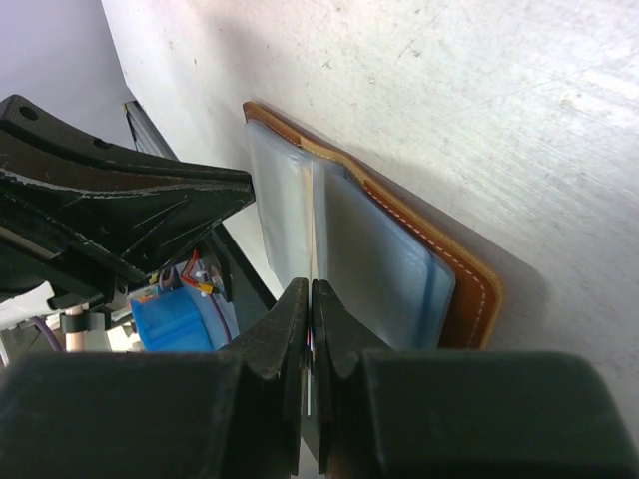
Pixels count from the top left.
Point (x=73, y=208) lies at roughly nineteen centimetres from the camera.
From the camera's viewpoint, the closer of point (x=172, y=36) and point (x=316, y=182) is point (x=316, y=182).
Between point (x=447, y=242) and point (x=308, y=179), the one more in the foreground is point (x=447, y=242).
Point (x=55, y=266) appears at a camera distance of nineteen centimetres.
Relative to the camera, point (x=564, y=62) sits at a depth of seven centimetres.
The estimated distance from point (x=447, y=242) to point (x=308, y=179) is seven centimetres.
